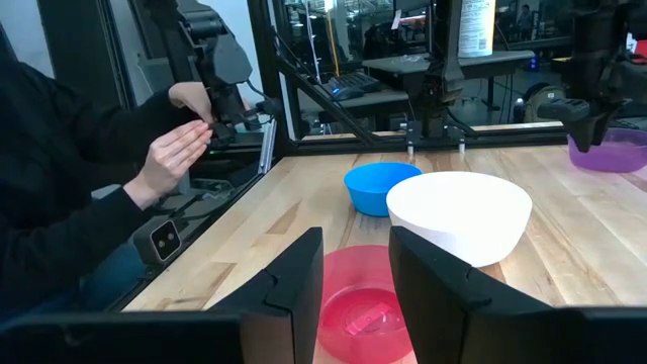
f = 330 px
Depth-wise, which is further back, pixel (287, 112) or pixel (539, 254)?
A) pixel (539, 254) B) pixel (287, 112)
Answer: B
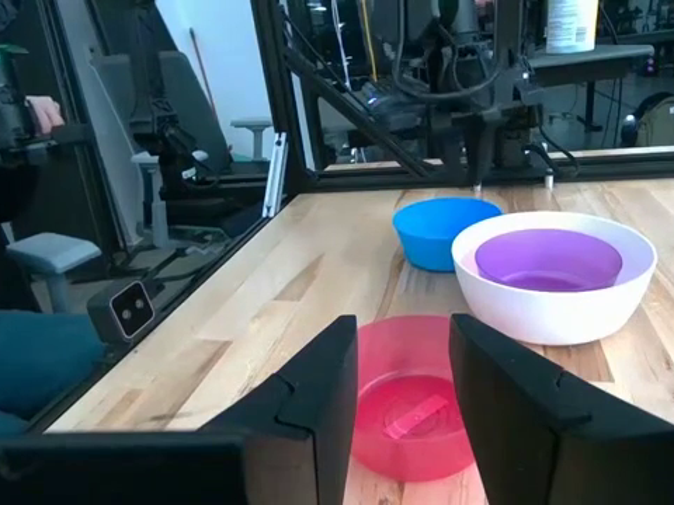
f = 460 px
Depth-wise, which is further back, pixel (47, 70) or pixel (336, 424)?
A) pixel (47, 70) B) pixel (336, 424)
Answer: A
